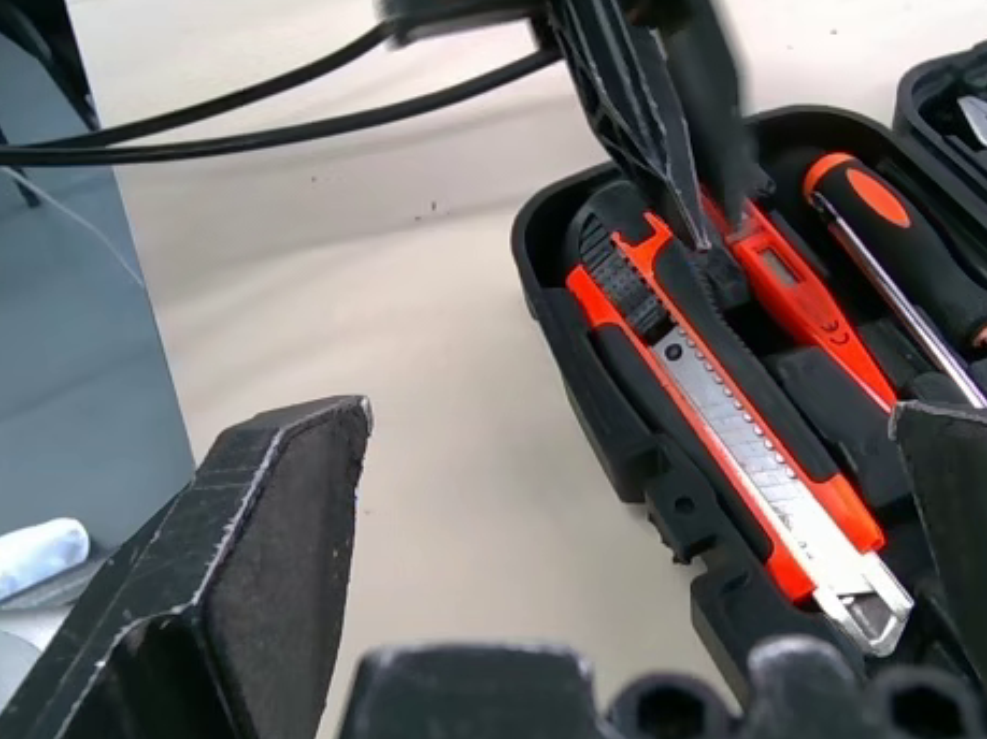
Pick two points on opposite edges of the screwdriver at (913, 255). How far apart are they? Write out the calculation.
Actual span ≈ 2.0 cm
Edges: (893, 277), (936, 232)
Span in pixels = √((936 - 893)² + (277 - 232)²) = 62 px
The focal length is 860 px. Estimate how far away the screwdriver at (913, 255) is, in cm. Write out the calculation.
Distance from the camera = focal length · actual span / span in pixels = 860 · 2.0 / 62 = 27.7 cm
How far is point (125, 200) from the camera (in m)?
0.320
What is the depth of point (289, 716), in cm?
7.1
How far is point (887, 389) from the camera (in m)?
0.236
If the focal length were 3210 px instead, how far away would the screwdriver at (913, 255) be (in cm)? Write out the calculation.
Distance from the camera = focal length · actual span / span in pixels = 3210 · 2.0 / 62 = 103.5 cm
